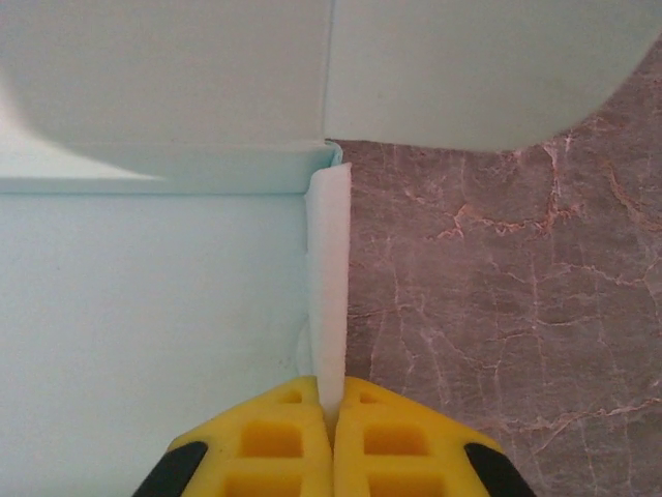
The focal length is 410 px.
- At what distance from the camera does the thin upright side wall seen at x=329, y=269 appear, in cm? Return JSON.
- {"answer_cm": 8.2}
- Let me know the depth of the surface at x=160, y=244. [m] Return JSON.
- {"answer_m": 0.115}
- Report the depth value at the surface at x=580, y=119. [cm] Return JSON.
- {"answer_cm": 13.1}
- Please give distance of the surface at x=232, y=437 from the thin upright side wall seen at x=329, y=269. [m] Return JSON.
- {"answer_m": 0.035}
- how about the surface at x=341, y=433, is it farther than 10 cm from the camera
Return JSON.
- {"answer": false}
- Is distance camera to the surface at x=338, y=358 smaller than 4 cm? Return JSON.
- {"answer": false}
